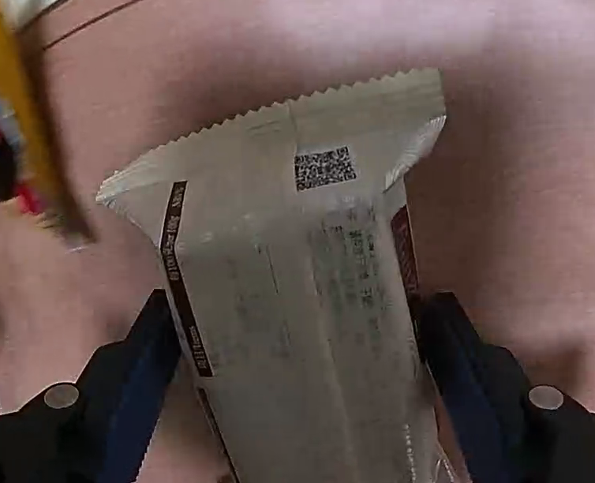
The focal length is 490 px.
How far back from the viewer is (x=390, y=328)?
3.65 inches

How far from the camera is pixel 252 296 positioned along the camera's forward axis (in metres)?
0.09

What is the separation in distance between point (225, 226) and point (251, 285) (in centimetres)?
1.2

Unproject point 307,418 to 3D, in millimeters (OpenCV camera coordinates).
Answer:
(2, 37, 97)

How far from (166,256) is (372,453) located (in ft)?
0.20

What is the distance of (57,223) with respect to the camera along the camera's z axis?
0.448 ft

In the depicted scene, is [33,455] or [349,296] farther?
[349,296]

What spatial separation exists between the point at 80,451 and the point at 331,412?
50 millimetres

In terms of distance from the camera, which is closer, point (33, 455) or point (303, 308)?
point (33, 455)

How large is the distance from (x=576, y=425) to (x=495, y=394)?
1.7 cm

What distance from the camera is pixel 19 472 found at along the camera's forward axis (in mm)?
59

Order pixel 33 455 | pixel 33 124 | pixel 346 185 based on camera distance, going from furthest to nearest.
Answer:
pixel 33 124, pixel 346 185, pixel 33 455

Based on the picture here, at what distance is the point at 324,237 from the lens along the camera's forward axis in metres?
0.09

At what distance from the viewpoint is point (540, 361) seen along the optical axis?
12.1cm

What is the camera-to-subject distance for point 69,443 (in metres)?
0.07

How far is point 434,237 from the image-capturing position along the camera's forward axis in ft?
0.38

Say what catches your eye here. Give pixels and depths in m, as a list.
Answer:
- white snack packet (306, 310): 0.091 m

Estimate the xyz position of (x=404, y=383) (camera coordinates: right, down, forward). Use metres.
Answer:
(0.022, 0.030, 0.096)
